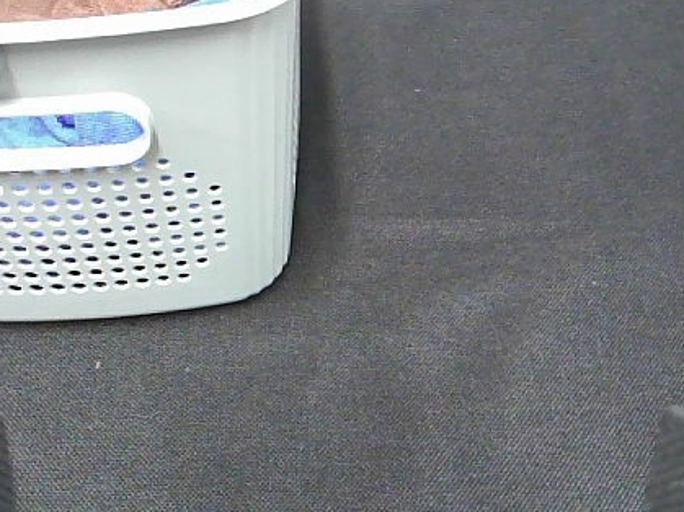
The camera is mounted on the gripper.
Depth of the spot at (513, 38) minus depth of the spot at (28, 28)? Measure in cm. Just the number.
33.4
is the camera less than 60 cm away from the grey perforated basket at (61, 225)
Yep.
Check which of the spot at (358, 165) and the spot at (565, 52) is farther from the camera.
spot at (565, 52)
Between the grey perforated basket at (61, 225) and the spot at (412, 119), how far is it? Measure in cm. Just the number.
26.9
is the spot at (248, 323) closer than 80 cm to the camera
Yep.
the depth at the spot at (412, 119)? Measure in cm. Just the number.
55.3
